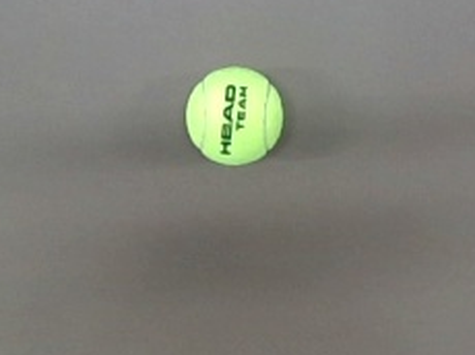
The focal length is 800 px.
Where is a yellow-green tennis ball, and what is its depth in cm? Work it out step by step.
Pixel: (234, 108)
Endpoints: (234, 67), (234, 164)
Apparent span = 164 - 67 = 97 px
Actual span ≈ 6.4 cm
Distance from the camera = focal length · actual span / apparent span = 800 · 6.4 / 97 = 52.8 cm
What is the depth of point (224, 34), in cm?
57.1
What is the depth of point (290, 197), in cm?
59.3
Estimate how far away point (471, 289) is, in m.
0.605
